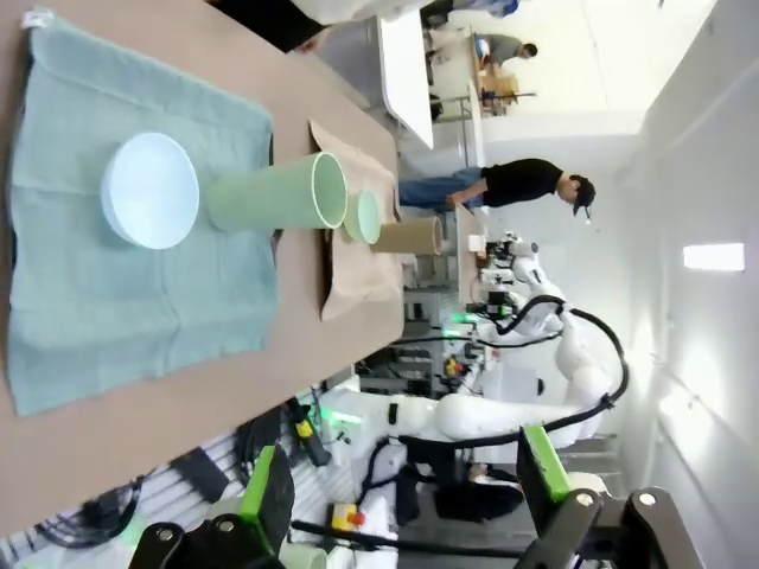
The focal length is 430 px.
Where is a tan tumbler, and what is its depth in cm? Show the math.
Position in the image: (418, 236)
Opposite edges: (407, 222), (407, 253)
Size in the image = 253 - 222 = 31 px
True size ≈ 7.3 cm
Distance from the camera = focal length * true size / size in the image = 430 * 7.3 / 31 = 101.3 cm
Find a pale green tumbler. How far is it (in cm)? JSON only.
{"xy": [299, 195], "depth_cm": 44.8}
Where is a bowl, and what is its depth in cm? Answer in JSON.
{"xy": [148, 186], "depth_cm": 39.5}
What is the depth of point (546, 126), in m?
4.074
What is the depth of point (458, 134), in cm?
389.1
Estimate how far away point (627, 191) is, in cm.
409.2
